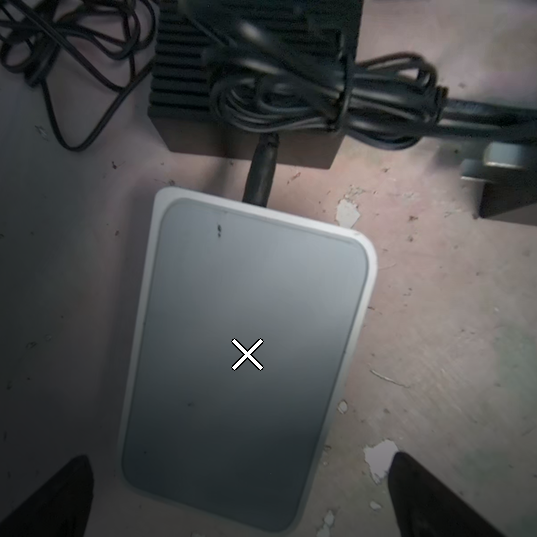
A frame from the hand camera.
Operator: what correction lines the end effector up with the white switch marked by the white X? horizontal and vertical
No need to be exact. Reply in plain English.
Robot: The lateral and vertical move bringing the gripper in line with the white switch marked by the white X is 0.00 m right and 0.03 m up.
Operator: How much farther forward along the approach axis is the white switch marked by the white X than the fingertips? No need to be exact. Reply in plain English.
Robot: Along where the gripper points, the separation between its tips and the white switch marked by the white X is 0.02 m.
